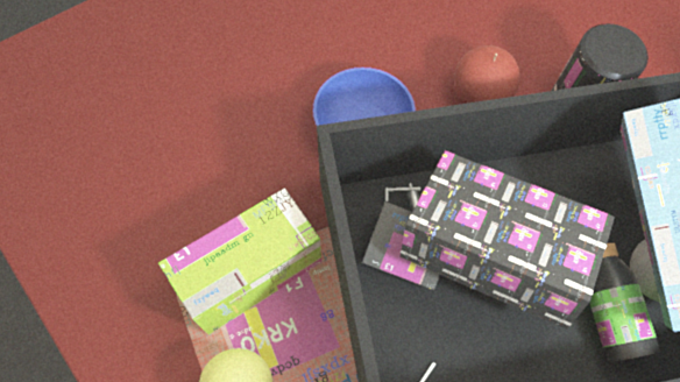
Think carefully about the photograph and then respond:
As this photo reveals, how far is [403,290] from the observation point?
0.616 meters

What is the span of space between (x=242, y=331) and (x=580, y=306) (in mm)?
328

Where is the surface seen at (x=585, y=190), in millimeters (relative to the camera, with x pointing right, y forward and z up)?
(284, 667, 1)

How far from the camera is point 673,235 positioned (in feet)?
1.648

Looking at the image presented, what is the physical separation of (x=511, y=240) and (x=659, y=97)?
25.6 cm

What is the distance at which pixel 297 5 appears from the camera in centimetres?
78.1

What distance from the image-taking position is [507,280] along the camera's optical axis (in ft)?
1.691

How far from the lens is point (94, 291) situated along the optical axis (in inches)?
24.33

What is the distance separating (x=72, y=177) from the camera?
0.673m

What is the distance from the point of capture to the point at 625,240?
641 mm

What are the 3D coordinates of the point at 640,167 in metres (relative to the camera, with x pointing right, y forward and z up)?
(0.274, 0.521, 0.022)

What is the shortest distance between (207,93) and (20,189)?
22.9 centimetres

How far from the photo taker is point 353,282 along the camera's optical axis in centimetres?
49.9

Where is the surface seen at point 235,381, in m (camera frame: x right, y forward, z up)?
(-0.091, 0.515, -0.168)

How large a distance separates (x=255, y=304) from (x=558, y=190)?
36.4 centimetres

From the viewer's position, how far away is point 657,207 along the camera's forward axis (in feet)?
1.676
